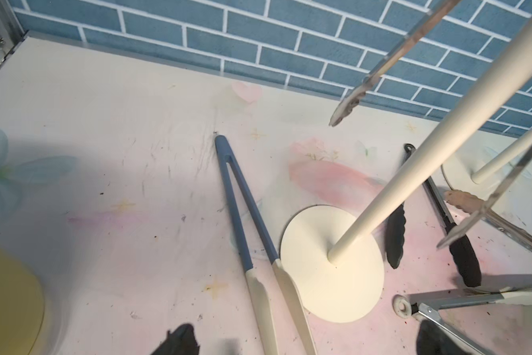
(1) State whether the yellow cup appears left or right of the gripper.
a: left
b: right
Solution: a: left
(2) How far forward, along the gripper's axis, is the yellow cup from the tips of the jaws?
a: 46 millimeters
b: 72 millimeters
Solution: a: 46 millimeters
